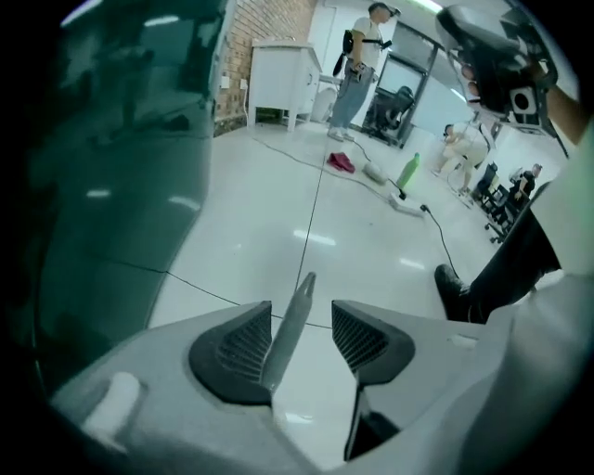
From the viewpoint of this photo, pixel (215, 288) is 9.8 in away.
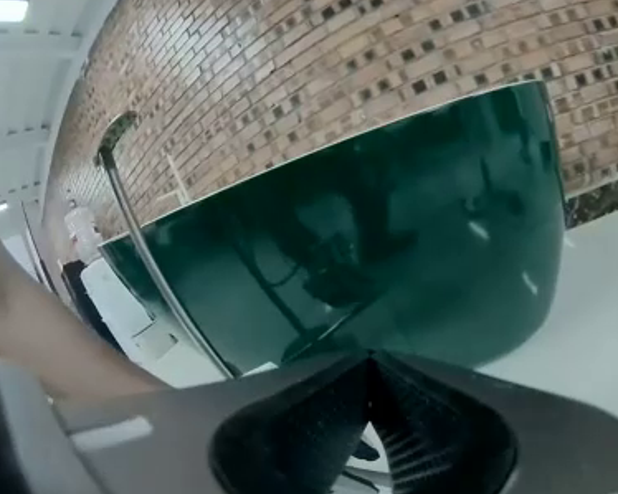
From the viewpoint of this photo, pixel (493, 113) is 9.7 in away.
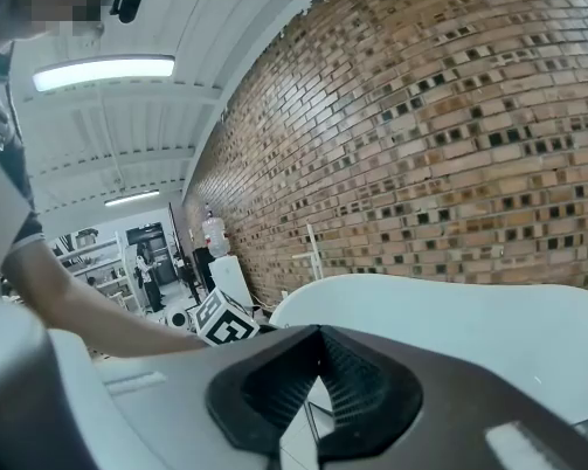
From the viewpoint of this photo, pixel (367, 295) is 32.0 in away.
